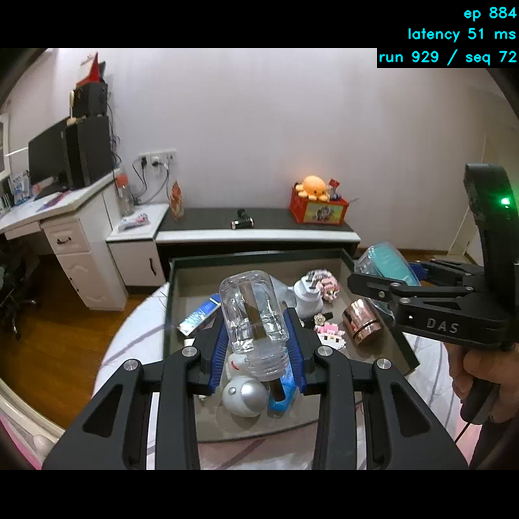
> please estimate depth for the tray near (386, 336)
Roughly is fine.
22 centimetres
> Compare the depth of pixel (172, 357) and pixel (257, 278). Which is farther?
pixel (257, 278)
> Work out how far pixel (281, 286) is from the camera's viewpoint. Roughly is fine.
24 centimetres
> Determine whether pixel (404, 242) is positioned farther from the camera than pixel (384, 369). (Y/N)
Y
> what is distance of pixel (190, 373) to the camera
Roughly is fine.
7 centimetres
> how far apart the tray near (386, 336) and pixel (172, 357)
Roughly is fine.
27 centimetres
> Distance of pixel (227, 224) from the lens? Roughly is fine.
109 centimetres
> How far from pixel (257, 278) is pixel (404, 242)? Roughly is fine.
229 centimetres
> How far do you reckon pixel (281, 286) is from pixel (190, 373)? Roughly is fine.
18 centimetres
